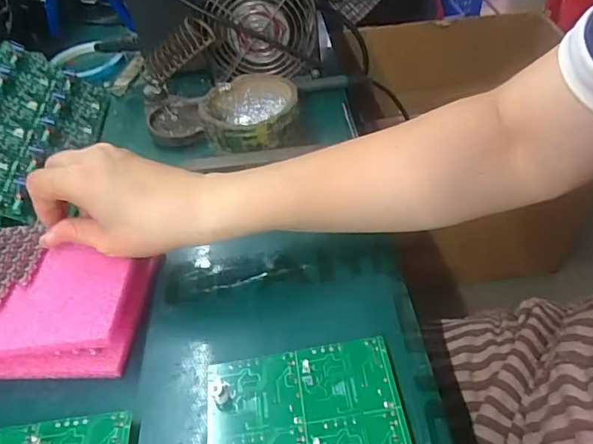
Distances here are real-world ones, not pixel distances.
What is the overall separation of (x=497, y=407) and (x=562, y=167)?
0.623ft

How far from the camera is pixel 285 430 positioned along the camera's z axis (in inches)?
10.39

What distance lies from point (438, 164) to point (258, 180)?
0.398 feet

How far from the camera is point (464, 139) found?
0.321 meters

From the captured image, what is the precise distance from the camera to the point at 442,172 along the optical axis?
0.326 metres

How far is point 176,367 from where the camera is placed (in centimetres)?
31.1

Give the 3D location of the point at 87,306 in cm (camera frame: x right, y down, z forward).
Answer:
(-13.4, 5.5, 31.4)

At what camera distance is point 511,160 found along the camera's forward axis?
12.41 inches

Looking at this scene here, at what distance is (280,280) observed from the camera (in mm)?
354

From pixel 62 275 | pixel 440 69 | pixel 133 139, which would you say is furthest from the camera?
pixel 440 69

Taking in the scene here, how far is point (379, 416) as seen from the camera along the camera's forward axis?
0.263 meters

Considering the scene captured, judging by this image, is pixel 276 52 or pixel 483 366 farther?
pixel 276 52

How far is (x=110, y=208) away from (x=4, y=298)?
0.320ft

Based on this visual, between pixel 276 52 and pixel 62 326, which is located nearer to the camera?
pixel 62 326

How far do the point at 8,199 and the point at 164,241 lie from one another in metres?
0.164

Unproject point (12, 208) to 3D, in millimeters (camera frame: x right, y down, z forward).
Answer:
(-221, -10, 385)

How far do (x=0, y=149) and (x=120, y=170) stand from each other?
0.176m

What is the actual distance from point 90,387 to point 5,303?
0.081m

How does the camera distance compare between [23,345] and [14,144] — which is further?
[14,144]

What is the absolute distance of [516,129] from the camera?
0.310 meters

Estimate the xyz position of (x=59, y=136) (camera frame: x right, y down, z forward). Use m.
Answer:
(-0.224, -0.081, 0.468)

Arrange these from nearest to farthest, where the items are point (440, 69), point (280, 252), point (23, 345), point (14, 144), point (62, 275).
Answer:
point (23, 345) → point (62, 275) → point (280, 252) → point (14, 144) → point (440, 69)

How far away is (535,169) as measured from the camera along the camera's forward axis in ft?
1.027
